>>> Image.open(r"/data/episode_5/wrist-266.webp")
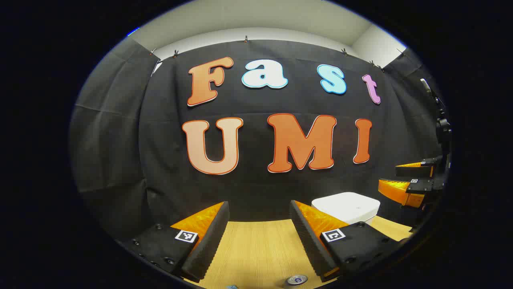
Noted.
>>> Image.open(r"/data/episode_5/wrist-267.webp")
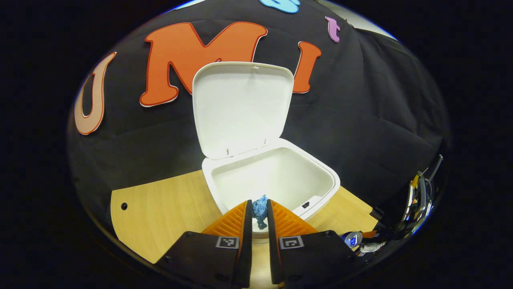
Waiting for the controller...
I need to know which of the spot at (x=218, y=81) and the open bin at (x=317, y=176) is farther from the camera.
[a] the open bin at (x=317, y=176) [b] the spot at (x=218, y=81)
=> a
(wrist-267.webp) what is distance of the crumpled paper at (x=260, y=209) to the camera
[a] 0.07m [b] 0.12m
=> b
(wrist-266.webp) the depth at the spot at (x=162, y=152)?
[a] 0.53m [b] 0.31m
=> a
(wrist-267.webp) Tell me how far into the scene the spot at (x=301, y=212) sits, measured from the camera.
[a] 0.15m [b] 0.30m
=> a
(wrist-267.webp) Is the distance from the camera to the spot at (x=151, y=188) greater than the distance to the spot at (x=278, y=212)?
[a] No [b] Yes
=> b
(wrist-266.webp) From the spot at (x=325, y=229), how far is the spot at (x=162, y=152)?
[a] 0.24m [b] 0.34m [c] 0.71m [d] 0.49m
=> c
